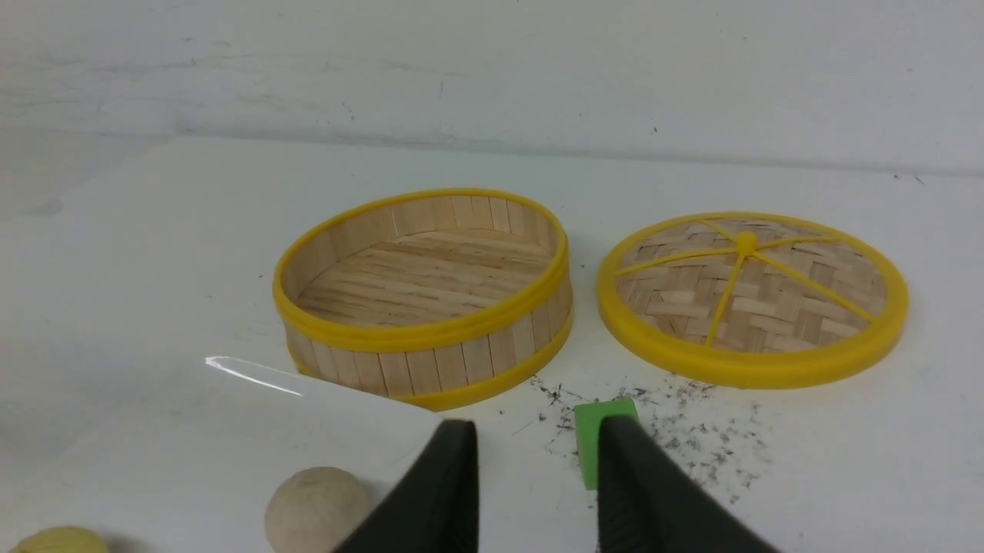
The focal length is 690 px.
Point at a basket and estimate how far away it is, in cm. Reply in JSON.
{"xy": [421, 285], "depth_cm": 55.5}
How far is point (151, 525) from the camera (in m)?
0.399
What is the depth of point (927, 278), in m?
0.533
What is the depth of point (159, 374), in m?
0.540
